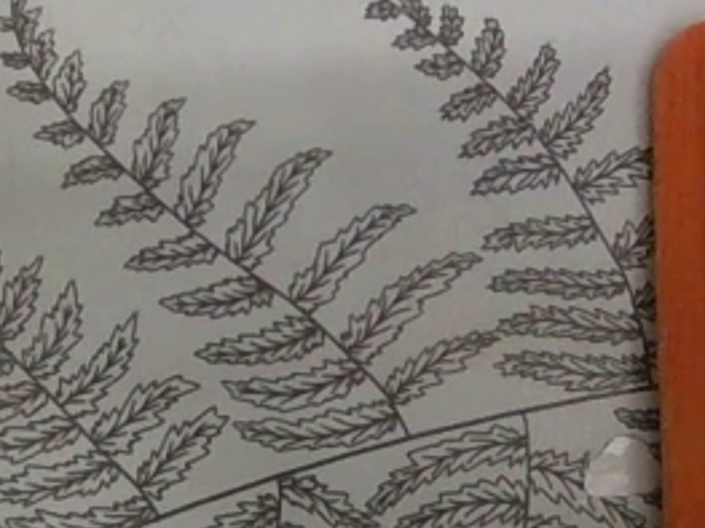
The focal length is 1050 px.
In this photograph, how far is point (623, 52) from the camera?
0.353 feet

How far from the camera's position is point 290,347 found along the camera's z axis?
101 millimetres

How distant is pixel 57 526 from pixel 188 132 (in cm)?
3.9

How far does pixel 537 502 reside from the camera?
0.10 meters

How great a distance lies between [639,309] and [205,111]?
0.155 feet

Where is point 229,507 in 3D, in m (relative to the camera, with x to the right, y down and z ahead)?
(-0.012, 0.023, 0.100)

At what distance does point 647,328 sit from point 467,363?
1.8cm

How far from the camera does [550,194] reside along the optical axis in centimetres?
10.6

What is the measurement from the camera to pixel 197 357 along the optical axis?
3.93 inches

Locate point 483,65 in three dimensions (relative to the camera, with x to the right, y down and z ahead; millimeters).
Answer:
(13, -20, 105)

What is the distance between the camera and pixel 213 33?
102 mm

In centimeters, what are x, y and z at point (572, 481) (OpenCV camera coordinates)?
(2.1, 2.1, 10.4)

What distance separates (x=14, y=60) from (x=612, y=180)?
6.0 cm

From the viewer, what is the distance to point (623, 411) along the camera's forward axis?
0.346ft

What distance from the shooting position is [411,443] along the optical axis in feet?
0.34

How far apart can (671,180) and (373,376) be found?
1.37 inches

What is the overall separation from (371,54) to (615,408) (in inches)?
1.66

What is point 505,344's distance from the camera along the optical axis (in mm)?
104
